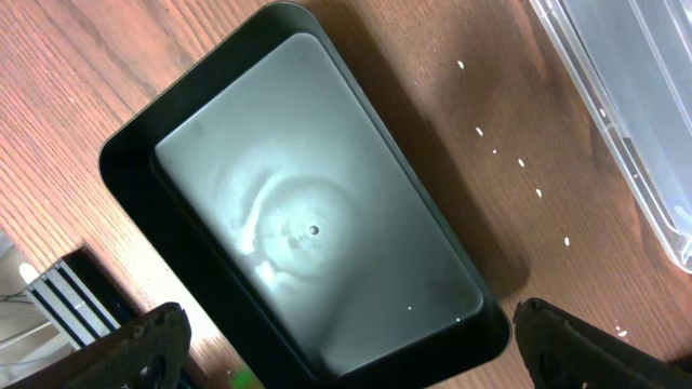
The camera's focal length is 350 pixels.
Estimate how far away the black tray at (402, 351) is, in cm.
26.2
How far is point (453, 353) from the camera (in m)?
0.262
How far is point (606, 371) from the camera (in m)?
0.061
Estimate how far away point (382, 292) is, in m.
0.280
